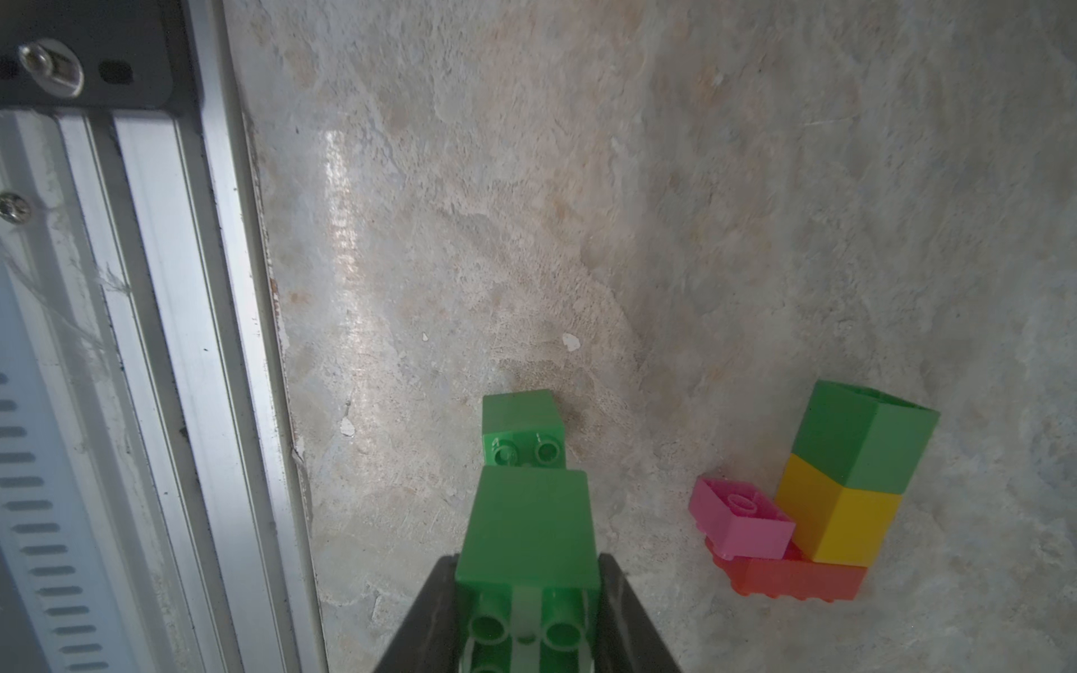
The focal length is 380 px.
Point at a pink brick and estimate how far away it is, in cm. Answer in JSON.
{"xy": [746, 526], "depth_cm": 17.4}
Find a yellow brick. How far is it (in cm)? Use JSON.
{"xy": [843, 517], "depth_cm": 17.4}
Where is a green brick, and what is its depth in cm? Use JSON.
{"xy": [865, 433], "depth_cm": 16.6}
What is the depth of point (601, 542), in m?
0.207
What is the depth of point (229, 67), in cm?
14.4
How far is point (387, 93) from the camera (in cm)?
14.9
